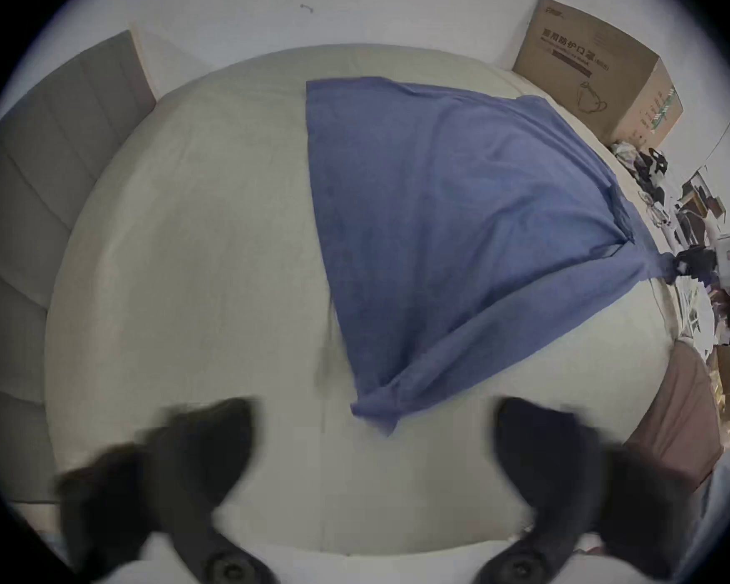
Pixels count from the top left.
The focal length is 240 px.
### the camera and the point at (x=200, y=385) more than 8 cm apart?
Yes

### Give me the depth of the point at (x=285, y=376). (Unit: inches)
~5.8 in

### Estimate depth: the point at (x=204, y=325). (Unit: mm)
~154 mm

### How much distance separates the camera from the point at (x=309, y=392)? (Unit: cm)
~14.6 cm

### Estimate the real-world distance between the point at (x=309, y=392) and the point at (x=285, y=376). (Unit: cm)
~1.9 cm

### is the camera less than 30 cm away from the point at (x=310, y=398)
Yes

